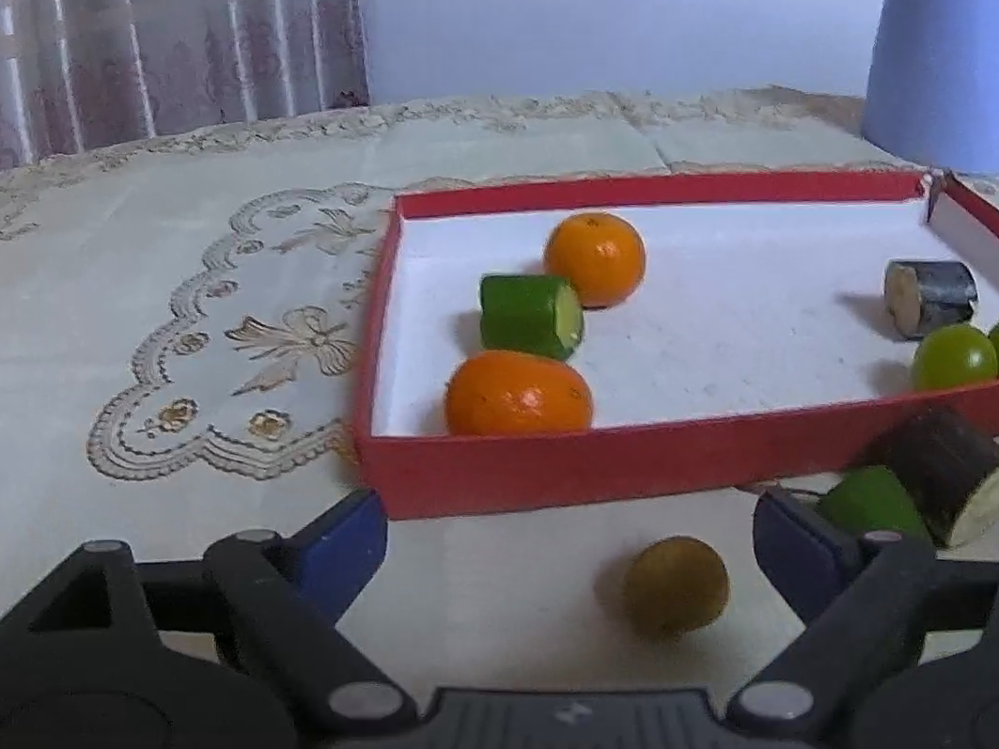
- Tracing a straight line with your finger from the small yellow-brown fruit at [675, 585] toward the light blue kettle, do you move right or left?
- right
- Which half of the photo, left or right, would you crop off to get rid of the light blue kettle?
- right
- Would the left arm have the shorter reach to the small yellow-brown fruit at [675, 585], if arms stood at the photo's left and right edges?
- no
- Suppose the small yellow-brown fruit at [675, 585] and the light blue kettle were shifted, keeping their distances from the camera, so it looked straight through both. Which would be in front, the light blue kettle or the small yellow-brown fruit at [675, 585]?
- the small yellow-brown fruit
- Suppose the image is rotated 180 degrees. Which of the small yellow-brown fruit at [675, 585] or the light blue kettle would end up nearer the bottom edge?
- the light blue kettle
